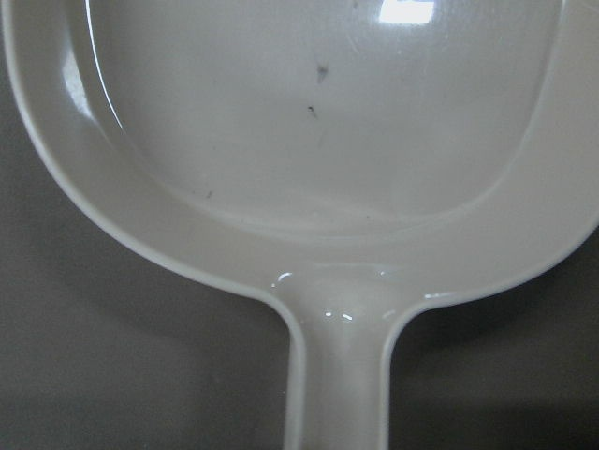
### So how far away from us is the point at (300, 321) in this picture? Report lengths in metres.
0.15 metres

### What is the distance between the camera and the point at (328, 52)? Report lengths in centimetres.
19 centimetres

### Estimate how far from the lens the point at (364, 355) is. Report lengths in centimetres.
14 centimetres

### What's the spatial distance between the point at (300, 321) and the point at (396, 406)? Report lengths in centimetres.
9 centimetres

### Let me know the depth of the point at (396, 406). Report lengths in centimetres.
20 centimetres

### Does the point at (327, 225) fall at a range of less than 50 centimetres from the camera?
yes

